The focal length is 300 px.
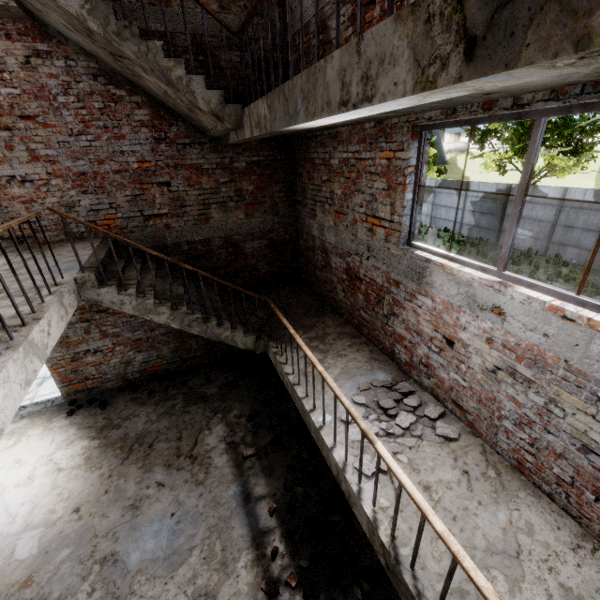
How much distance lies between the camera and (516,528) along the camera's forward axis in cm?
258

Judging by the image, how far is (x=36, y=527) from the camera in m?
4.44

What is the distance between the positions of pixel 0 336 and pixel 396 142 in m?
4.46

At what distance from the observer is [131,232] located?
234 inches

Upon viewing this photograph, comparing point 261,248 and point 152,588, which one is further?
point 261,248

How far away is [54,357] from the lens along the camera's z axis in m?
6.31

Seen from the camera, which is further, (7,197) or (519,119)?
(7,197)

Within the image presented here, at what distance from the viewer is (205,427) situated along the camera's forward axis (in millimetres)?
5945

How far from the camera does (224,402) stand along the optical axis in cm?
651

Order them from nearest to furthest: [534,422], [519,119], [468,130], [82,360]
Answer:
[519,119]
[534,422]
[82,360]
[468,130]

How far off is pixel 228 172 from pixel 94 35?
2864 mm

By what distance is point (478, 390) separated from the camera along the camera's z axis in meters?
3.27

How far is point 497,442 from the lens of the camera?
318cm

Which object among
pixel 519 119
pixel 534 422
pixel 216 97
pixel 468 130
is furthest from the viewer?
pixel 468 130

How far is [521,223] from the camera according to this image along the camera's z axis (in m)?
17.8

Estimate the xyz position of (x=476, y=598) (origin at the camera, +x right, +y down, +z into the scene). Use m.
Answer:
(1.29, 2.19, 2.20)

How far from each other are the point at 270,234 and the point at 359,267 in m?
2.86

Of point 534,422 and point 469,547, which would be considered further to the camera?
point 534,422

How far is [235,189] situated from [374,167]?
11.0 ft

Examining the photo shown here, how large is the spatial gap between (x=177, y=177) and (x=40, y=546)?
622 cm

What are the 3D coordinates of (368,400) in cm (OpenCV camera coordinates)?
(91, 133, 396)

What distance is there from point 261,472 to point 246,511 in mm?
616

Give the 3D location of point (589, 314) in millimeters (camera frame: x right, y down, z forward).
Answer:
(2158, 108, 2238)
